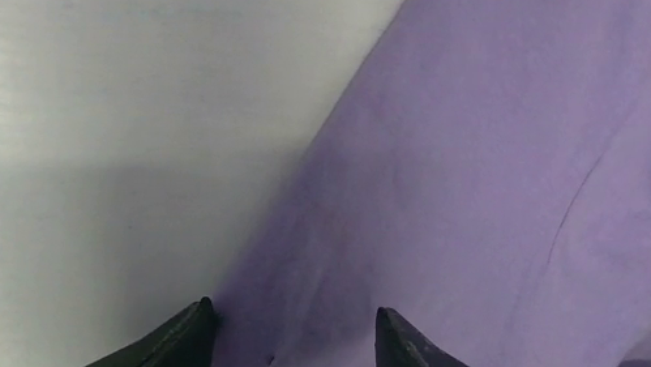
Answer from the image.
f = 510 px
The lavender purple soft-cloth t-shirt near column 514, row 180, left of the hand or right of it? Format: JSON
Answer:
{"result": "right"}
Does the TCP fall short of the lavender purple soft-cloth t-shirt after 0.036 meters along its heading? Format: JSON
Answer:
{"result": true}
